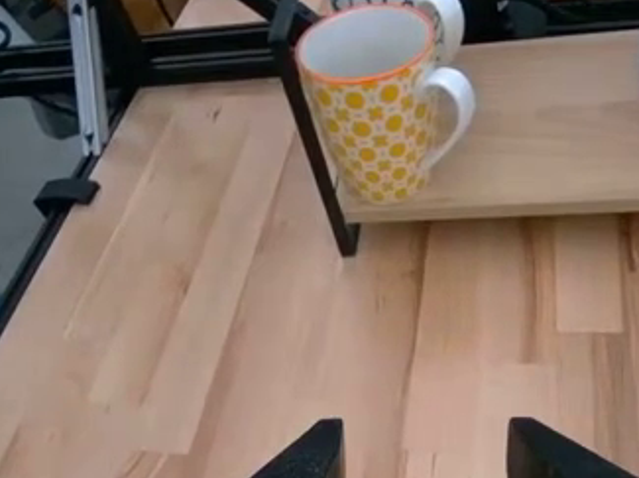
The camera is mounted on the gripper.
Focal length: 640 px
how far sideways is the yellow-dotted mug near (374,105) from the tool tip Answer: 1.0 cm to the left.
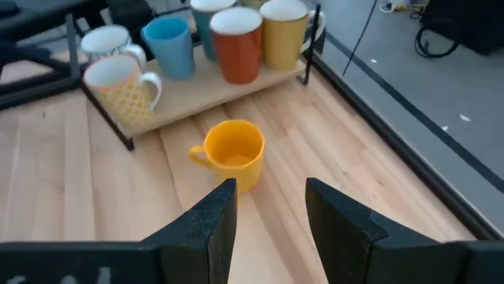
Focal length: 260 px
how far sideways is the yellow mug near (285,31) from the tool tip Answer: 5.3 cm to the right.
